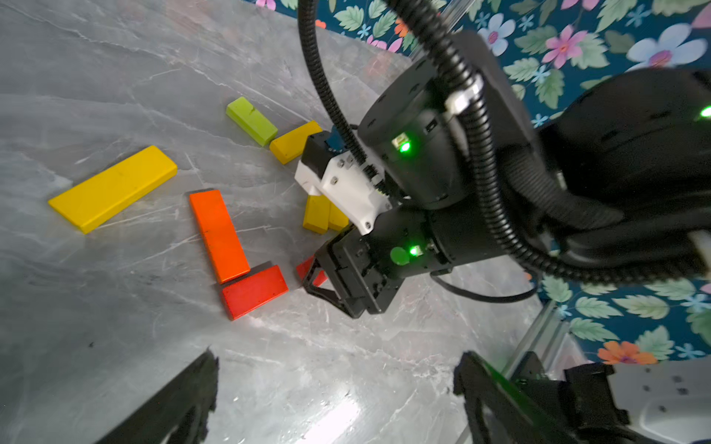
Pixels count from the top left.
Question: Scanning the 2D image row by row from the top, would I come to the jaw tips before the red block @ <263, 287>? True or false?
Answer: False.

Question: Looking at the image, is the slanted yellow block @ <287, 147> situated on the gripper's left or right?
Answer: Left.

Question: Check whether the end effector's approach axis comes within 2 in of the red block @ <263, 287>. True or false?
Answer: False.

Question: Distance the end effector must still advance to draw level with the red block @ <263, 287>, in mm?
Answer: 133 mm.

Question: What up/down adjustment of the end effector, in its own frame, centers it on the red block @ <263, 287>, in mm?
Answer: 78 mm down.

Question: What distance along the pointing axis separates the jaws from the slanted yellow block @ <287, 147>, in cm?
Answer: 28.3 cm.

